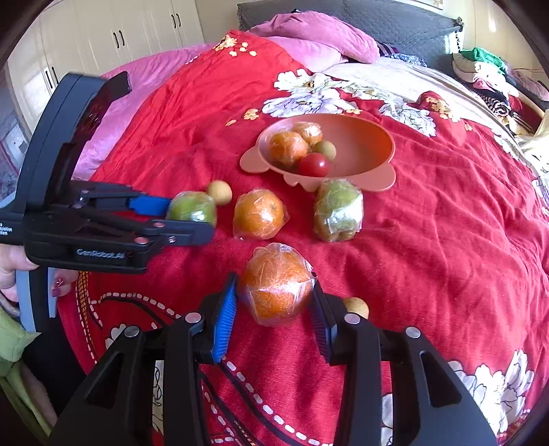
**Question:** From this vantage point, how far off is the pink bowl at pixel [377, 137]?
A) 11.4 centimetres B) 20.5 centimetres C) 6.3 centimetres D) 3.5 centimetres
**Answer:** B

**Question:** Can you tell if the spot at [290, 343] is more than 5 centimetres away from the camera?
A) No B) Yes
**Answer:** B

**Question:** Need depth of the spot at [190, 258] from the camera.
A) 16.1 centimetres B) 27.5 centimetres
**Answer:** A

